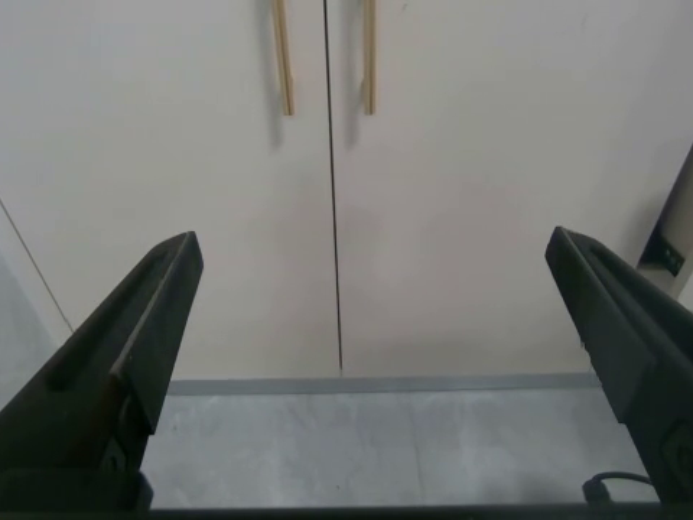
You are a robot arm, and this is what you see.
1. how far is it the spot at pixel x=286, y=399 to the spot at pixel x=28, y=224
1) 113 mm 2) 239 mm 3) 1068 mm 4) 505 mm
4) 505 mm
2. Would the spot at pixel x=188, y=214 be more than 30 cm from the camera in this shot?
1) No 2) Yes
2) Yes
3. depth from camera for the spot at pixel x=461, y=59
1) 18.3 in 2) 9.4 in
1) 18.3 in
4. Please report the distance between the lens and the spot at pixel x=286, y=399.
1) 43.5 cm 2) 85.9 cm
2) 85.9 cm
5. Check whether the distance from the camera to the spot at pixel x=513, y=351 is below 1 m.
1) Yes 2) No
1) Yes
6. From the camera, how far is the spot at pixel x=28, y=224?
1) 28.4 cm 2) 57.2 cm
2) 57.2 cm
